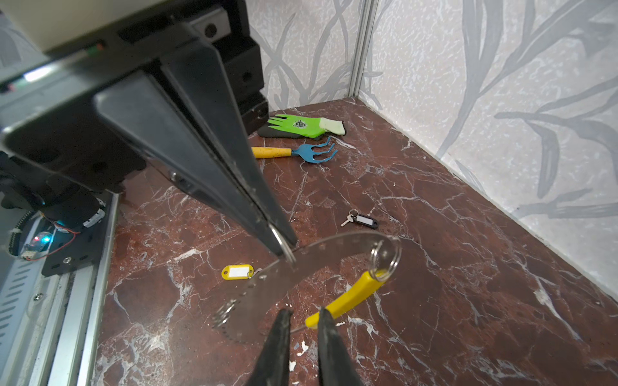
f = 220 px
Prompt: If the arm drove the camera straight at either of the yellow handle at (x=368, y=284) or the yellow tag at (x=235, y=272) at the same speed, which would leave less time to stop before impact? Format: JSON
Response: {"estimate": "the yellow handle"}

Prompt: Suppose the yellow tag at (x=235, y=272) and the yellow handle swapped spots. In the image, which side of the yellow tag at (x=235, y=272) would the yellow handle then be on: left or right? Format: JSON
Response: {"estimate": "left"}

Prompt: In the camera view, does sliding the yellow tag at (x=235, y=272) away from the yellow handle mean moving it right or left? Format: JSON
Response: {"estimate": "left"}

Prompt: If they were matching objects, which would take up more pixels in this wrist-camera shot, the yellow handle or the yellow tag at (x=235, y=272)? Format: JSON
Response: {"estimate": "the yellow handle"}

